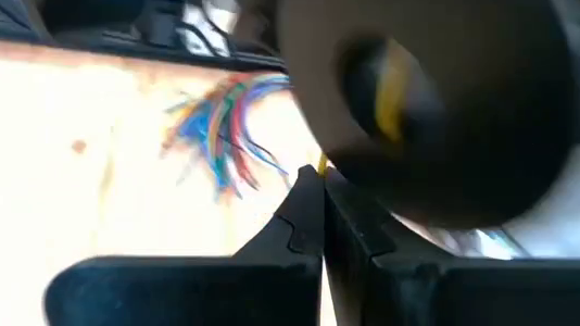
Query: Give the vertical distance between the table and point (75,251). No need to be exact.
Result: Around 0 centimeters.
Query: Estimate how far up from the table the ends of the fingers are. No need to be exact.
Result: Around 17 centimeters.
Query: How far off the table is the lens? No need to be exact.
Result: Around 25 centimeters.
